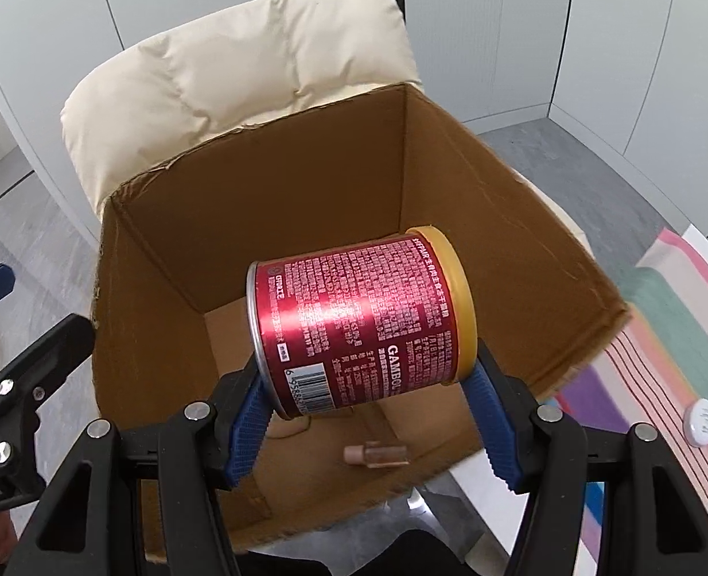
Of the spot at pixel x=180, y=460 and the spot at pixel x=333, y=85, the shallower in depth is the spot at pixel x=180, y=460.
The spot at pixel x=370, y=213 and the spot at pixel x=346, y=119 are 138 millimeters apart.
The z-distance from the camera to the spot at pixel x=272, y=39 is 386 millimeters.
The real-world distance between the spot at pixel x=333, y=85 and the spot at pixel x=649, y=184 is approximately 1236 millimeters.
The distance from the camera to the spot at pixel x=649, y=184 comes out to 932 millimeters.
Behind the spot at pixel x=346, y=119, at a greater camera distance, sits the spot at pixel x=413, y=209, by 104 millimeters.
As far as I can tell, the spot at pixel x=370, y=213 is 413 millimeters from the camera.
